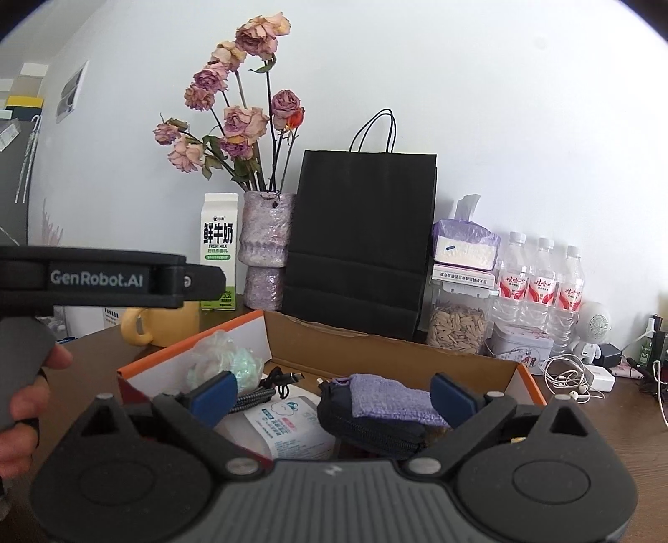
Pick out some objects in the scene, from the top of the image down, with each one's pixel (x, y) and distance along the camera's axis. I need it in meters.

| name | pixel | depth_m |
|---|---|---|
| milk carton | [219, 213] | 0.552 |
| flower vase | [266, 223] | 0.571 |
| crumpled clear plastic bag | [459, 241] | 0.443 |
| black paper bag | [359, 247] | 0.528 |
| clear plastic water bottle | [513, 277] | 0.496 |
| clear plastic water bottle | [539, 296] | 0.481 |
| clear plastic water bottle | [562, 317] | 0.471 |
| small white fan | [593, 326] | 0.437 |
| yellow mug | [162, 327] | 0.394 |
| open cardboard box | [315, 350] | 0.384 |
| crumpled clear plastic bag | [216, 353] | 0.232 |
| black zipper case | [397, 440] | 0.166 |

